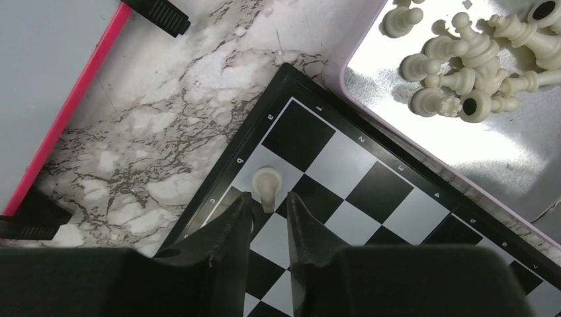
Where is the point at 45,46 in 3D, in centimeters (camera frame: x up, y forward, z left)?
(5.1, 12.4, 10.4)

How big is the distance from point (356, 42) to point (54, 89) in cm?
14.5

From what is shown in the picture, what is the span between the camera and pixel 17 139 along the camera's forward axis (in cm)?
14.2

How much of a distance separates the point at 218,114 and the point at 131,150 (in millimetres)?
62

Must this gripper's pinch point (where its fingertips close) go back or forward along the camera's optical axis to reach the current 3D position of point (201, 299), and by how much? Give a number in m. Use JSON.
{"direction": "back", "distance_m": 0.089}

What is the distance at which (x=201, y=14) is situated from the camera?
0.161 m

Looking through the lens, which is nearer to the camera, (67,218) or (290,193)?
(290,193)

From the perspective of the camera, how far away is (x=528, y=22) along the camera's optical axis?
158 mm

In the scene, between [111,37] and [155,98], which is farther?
[155,98]

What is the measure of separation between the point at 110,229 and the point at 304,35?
7.29 inches

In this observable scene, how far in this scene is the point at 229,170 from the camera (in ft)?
0.566

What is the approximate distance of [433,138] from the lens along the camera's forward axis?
7.24 inches

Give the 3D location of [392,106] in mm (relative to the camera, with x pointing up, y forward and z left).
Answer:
(34, 177, -68)

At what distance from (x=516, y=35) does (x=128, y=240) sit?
0.905 ft

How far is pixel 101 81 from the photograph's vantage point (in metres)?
0.171

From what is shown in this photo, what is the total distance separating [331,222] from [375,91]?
0.086m

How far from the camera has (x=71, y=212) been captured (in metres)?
0.197

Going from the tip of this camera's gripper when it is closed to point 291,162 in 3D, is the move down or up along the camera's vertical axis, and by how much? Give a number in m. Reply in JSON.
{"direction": "up", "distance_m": 0.019}

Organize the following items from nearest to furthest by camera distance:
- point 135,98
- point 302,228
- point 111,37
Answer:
point 302,228 → point 111,37 → point 135,98

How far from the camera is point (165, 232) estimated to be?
20.3 cm

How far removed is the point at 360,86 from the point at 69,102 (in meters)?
0.160

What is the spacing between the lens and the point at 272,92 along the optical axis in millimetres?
159

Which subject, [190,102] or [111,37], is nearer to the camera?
[111,37]

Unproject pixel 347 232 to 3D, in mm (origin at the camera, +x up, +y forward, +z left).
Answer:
(-46, 187, -42)

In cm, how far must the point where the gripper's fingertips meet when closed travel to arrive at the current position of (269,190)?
1.8

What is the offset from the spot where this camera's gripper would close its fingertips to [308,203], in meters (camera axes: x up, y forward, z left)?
(-0.008, 0.031, -0.023)

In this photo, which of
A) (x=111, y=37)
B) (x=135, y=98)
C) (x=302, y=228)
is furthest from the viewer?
(x=135, y=98)
